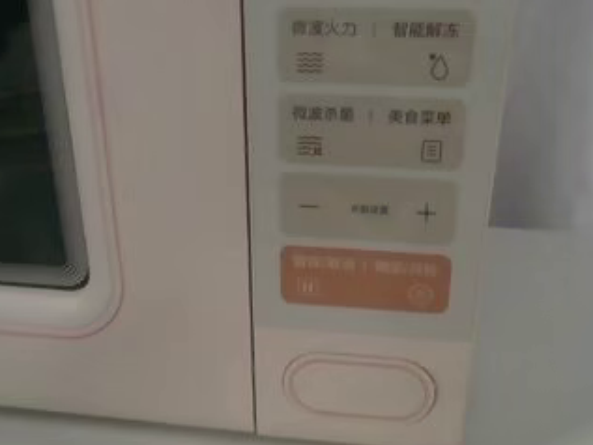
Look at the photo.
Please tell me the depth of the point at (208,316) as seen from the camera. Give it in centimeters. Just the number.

27.2

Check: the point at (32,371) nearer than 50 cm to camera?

yes

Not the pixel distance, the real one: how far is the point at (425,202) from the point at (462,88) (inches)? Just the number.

1.5

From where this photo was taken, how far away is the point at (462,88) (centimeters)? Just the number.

22.5

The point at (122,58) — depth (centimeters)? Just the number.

23.9

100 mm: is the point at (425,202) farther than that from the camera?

yes

